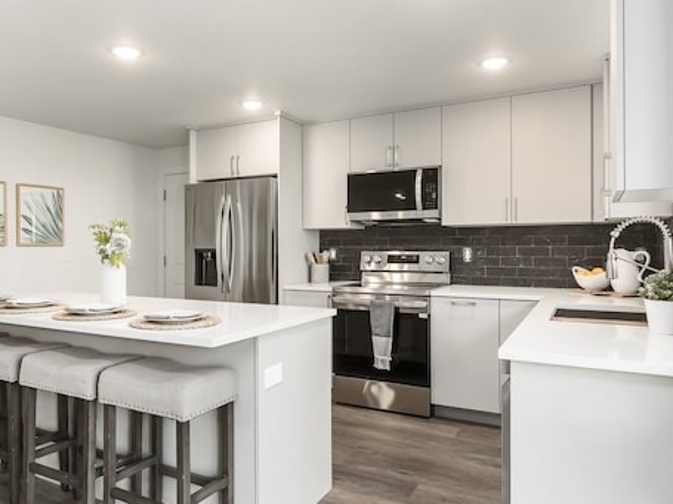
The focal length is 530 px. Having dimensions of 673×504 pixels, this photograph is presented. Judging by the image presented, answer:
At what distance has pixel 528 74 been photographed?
326 centimetres

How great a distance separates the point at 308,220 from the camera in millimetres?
4430

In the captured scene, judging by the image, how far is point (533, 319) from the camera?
2275 millimetres

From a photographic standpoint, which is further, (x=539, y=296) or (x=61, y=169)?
(x=61, y=169)

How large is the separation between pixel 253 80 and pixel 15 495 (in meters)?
2.53

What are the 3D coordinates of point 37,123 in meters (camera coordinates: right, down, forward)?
(-2.47, -1.06, 4.24)

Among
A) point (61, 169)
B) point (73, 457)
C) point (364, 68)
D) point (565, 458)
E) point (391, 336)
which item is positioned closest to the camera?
point (565, 458)

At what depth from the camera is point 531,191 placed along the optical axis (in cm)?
365

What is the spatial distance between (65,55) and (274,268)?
2015mm

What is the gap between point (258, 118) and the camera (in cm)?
416

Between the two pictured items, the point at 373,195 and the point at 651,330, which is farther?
the point at 373,195

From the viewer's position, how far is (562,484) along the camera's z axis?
1518mm

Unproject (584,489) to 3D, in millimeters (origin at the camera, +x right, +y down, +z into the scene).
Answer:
(687, 662, 1495)

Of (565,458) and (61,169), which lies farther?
(61,169)

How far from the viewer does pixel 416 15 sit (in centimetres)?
239

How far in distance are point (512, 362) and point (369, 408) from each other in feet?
7.82

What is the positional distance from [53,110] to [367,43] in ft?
8.30

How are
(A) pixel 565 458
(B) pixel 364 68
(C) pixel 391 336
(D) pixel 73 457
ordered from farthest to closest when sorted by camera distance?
(C) pixel 391 336, (B) pixel 364 68, (D) pixel 73 457, (A) pixel 565 458

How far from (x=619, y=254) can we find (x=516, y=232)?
864 millimetres

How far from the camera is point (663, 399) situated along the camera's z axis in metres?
1.42

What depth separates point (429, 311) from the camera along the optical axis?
3624mm

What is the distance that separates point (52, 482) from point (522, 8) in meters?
3.15

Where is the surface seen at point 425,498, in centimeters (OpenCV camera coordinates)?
(41, 115, 247)
